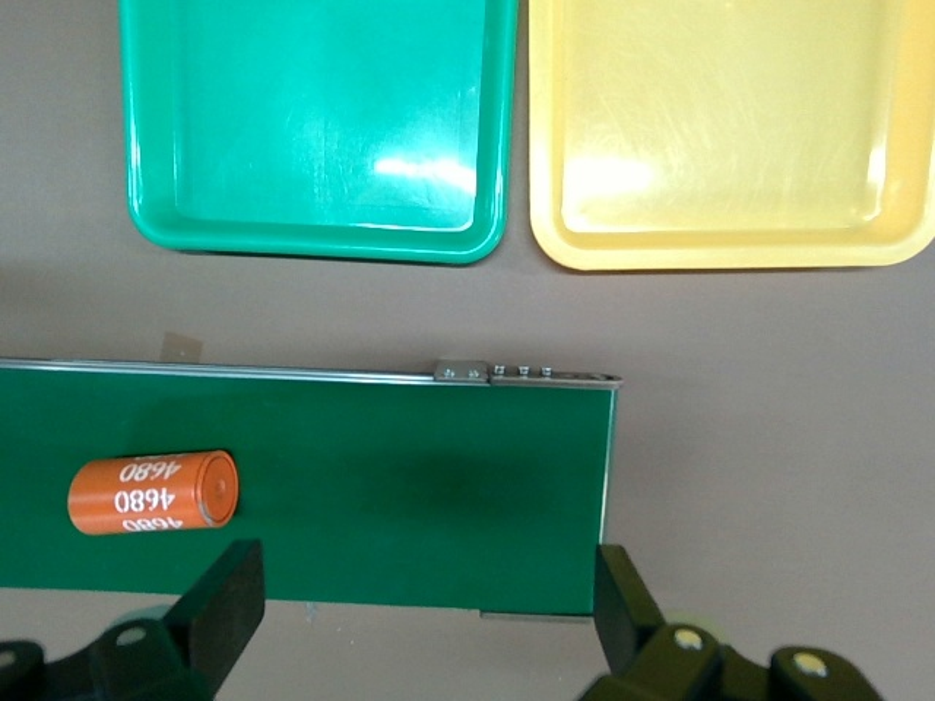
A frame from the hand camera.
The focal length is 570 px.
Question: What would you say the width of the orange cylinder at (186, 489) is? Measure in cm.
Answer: about 4.3 cm

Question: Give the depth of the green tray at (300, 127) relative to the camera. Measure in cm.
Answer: about 38.6 cm

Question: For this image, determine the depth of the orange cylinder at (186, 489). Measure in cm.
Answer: about 31.7 cm

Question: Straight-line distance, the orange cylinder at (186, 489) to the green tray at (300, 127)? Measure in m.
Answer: about 0.246 m

